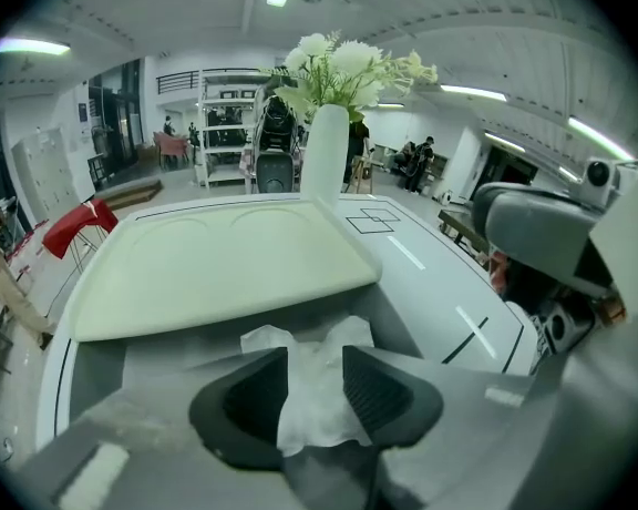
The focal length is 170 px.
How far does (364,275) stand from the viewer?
0.13 meters

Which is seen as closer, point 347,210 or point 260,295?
point 260,295

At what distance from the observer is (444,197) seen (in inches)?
135.00

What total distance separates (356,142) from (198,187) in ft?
8.13

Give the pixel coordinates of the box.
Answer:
[152,361]

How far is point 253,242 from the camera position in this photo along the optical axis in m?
0.13

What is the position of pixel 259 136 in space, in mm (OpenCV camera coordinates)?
(-423, -875, 1047)

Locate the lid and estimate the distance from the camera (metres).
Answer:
(218,267), 0.105 metres

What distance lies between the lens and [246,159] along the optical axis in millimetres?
1485

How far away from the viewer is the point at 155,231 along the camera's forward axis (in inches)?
4.69

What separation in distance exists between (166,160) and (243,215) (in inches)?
168.53

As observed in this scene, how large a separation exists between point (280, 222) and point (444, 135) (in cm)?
506.6

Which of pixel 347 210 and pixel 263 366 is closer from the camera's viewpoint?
pixel 263 366

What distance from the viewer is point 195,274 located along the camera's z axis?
3.80 inches

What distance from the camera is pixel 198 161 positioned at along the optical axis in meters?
2.18

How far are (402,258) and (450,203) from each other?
4.62m

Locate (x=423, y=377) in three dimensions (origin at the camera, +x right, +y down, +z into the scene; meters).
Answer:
(0.045, 0.051, 0.054)

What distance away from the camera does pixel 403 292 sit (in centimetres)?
22.0

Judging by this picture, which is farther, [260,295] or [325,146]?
[325,146]
